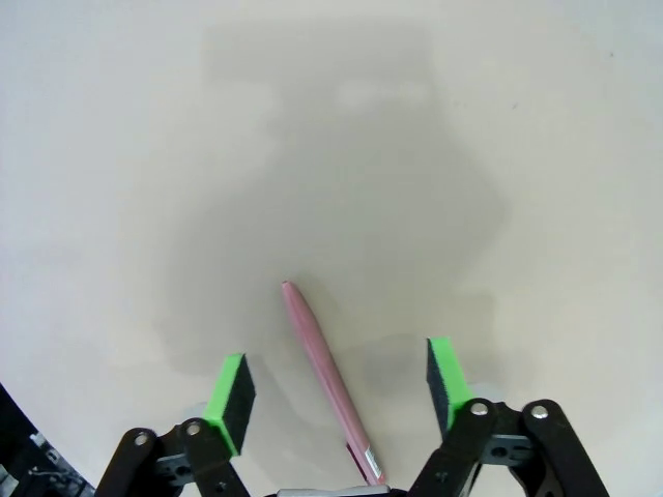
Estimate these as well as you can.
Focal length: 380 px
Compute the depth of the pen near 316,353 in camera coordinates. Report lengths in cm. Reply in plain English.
The pen near 316,353 lies at roughly 15.4 centimeters from the camera.
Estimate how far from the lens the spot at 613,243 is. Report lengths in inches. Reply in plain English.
From the viewpoint of this photo, the spot at 613,243 is 5.4 inches away.
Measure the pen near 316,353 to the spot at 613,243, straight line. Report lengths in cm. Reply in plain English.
From the pen near 316,353 to the spot at 613,243 it is 14.3 centimeters.
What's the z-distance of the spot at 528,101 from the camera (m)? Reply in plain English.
The distance between the lens and the spot at 528,101 is 0.119 meters.
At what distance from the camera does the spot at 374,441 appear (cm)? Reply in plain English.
Along the camera's viewing axis, the spot at 374,441 is 18.0 centimeters out.
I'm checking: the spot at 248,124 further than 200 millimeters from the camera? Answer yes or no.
No.
